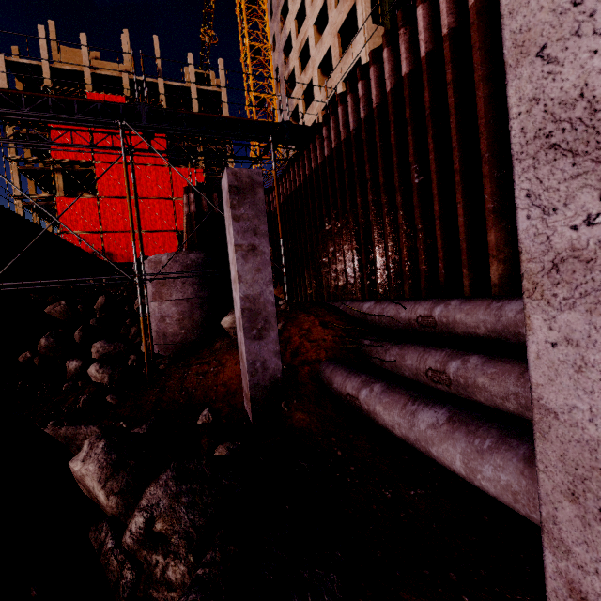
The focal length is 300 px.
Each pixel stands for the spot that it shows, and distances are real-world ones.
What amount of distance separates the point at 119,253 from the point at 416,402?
39.4 meters

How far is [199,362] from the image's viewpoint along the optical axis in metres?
8.18

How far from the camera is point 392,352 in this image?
5.16 m

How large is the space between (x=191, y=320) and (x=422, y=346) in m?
7.90

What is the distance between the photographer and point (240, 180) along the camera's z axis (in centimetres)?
494

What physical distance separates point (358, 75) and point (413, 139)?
2.83m

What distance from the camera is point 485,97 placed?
4.54 metres

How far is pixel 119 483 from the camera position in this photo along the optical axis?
224cm

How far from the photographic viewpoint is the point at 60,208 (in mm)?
33062

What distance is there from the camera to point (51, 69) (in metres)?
35.3

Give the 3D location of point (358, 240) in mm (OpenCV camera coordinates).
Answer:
(1586, -1637, 8250)

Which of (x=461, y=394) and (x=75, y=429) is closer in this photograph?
(x=75, y=429)

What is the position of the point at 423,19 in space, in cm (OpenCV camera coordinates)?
(221, -508, 543)

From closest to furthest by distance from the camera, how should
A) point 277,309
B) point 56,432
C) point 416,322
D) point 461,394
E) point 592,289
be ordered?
1. point 592,289
2. point 56,432
3. point 461,394
4. point 416,322
5. point 277,309

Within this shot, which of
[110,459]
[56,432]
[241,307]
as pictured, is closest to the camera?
[110,459]

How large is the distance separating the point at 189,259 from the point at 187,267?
264 millimetres

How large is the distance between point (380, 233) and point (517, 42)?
6776mm

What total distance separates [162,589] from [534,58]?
10.2 feet

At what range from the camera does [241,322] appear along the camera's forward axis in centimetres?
492

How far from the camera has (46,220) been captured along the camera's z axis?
131ft

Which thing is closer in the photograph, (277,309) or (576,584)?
(576,584)

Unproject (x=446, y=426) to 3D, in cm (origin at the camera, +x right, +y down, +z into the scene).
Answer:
(143, 124, 294)
